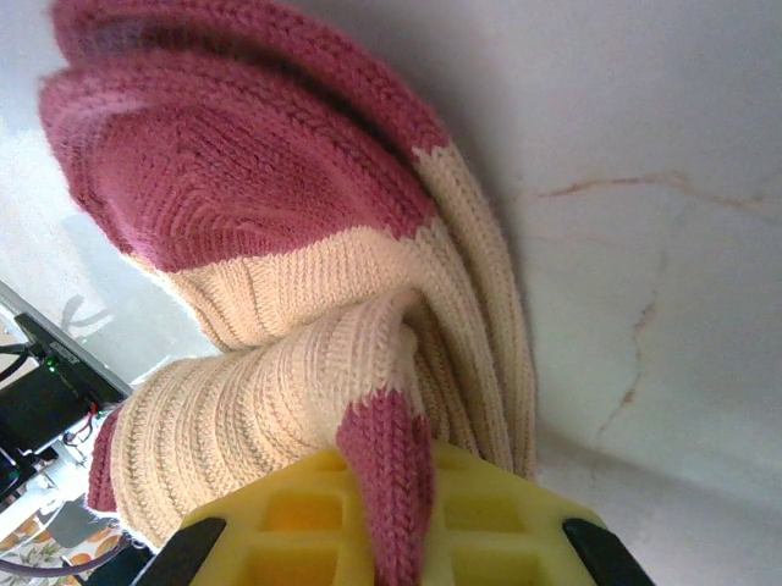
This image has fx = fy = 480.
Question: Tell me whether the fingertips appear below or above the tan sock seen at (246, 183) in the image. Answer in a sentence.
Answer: The fingertips appear below the tan sock seen at (246, 183) in the image.

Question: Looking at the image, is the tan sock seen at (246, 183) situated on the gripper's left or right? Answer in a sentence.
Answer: From the hand's current position, the tan sock seen at (246, 183) is to the left.

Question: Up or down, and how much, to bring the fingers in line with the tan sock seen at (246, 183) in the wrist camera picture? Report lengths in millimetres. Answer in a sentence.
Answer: On the wrist cam picture, the tan sock seen at (246, 183) is away from where the fingers aim, vertically, by 55mm up.

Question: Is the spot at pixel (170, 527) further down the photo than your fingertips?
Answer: Yes.

